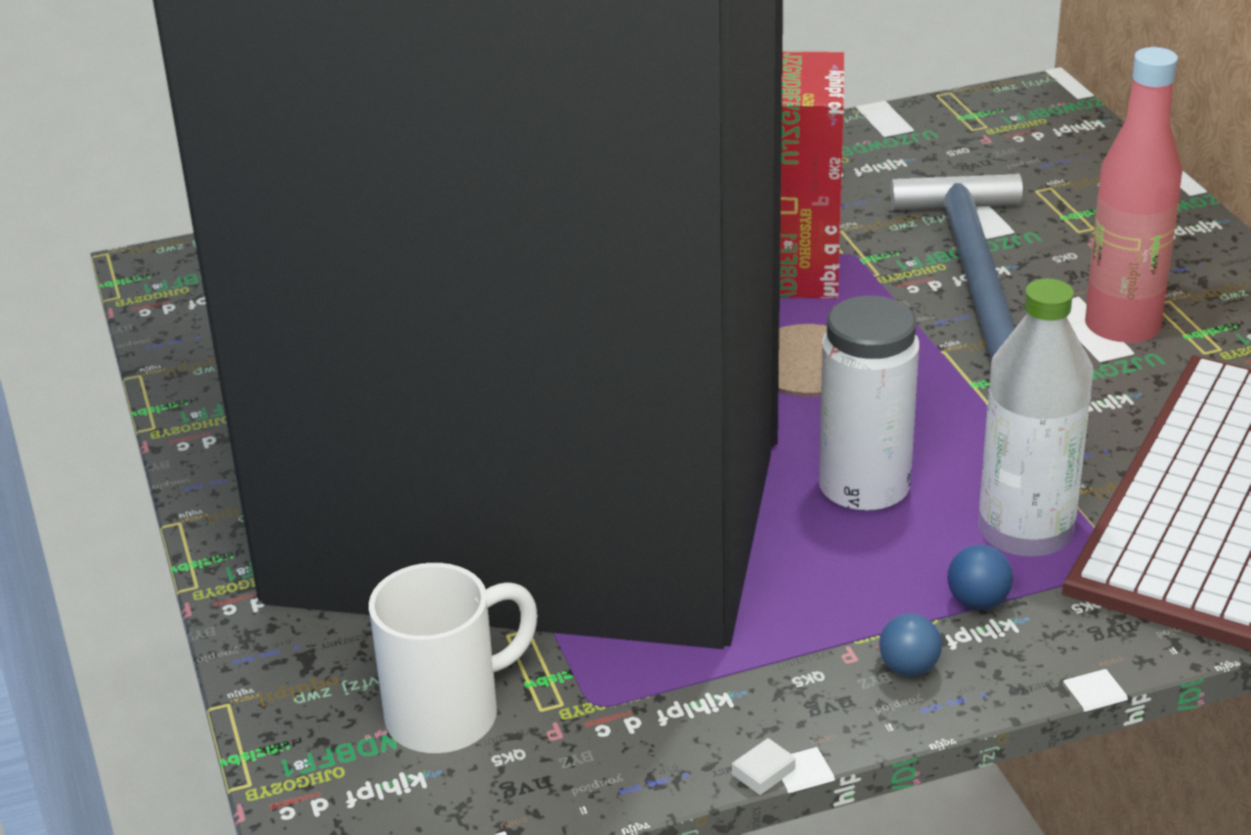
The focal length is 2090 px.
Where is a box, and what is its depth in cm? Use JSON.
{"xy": [811, 173], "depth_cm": 163.7}
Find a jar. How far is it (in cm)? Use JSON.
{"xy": [868, 403], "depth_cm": 141.3}
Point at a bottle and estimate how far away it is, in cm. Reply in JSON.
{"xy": [1036, 428], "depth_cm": 136.6}
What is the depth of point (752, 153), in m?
1.26
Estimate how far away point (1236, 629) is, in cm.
134.2
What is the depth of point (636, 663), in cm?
135.3
